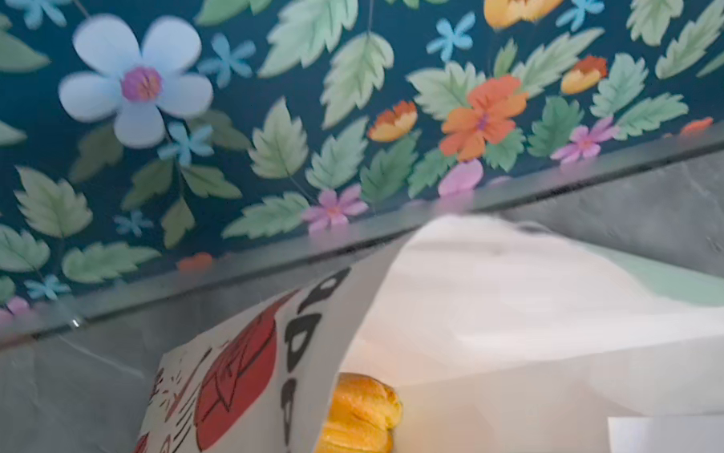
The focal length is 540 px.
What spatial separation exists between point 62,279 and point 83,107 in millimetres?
175

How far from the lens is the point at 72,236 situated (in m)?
0.387

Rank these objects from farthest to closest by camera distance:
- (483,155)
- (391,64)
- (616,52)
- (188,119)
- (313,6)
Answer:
(483,155) > (616,52) > (391,64) > (188,119) > (313,6)

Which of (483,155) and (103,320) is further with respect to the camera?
(483,155)

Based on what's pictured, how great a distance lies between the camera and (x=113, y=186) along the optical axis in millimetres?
364

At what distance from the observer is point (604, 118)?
0.524 meters

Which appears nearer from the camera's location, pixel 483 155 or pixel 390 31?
pixel 390 31

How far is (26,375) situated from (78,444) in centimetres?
7.2

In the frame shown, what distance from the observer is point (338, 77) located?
0.369 meters

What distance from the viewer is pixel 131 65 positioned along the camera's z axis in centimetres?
30.3

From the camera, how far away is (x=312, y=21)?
32.9cm

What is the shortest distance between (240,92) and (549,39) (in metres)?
0.223

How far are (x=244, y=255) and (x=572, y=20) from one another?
299 mm

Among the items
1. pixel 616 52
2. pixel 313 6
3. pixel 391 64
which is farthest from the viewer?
pixel 616 52

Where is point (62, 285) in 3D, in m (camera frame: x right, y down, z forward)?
(-0.256, 0.047, 0.427)

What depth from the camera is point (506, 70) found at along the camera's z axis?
42.6cm

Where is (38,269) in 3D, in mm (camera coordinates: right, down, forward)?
(-260, 32, 399)

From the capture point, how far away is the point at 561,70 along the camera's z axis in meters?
0.449

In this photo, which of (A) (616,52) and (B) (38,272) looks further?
(A) (616,52)

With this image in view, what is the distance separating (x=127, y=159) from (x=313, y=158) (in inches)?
5.44

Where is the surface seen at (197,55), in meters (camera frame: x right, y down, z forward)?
(-0.097, -0.091, 0.316)

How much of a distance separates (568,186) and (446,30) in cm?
23.2

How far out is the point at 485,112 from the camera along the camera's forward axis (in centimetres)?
45.6
